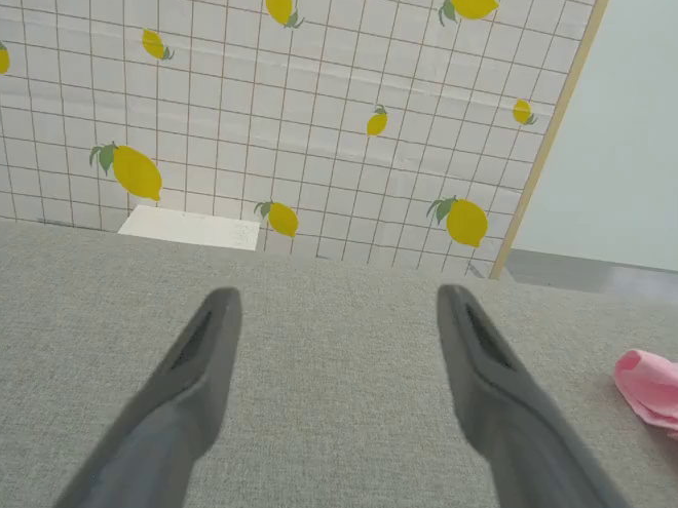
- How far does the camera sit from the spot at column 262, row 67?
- ~30.8 inches
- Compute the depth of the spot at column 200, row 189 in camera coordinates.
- ~34.5 inches
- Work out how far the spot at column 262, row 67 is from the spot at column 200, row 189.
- ~9.2 inches
